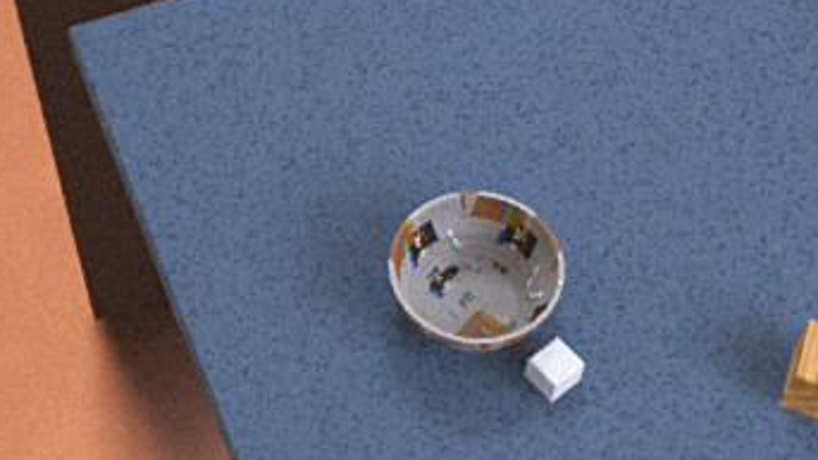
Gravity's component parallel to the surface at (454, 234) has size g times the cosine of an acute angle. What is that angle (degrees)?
29
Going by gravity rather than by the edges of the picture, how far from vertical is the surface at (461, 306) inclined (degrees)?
90
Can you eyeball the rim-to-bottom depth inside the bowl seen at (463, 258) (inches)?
2
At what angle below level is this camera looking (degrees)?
59
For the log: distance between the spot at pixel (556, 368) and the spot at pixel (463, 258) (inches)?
4
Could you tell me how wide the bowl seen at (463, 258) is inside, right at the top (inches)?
4
